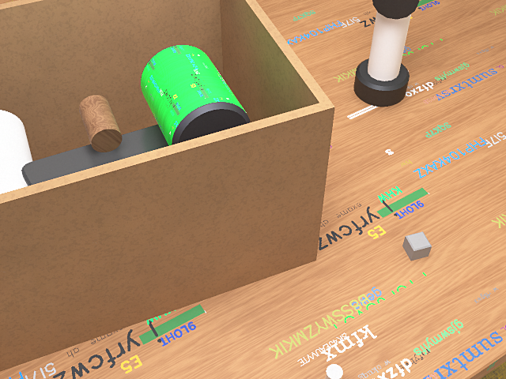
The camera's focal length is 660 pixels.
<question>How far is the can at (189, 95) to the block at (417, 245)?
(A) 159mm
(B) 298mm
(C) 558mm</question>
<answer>(B)</answer>
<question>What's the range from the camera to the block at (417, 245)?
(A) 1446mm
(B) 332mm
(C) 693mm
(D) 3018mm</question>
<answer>(C)</answer>
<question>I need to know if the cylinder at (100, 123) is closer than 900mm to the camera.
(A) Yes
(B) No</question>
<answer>(A)</answer>
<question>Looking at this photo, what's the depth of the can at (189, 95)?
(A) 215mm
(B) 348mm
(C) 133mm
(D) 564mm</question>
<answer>(D)</answer>
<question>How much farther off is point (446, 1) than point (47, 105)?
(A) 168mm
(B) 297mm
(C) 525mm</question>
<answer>(B)</answer>
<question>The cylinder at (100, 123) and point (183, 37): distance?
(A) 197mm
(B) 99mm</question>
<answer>(A)</answer>
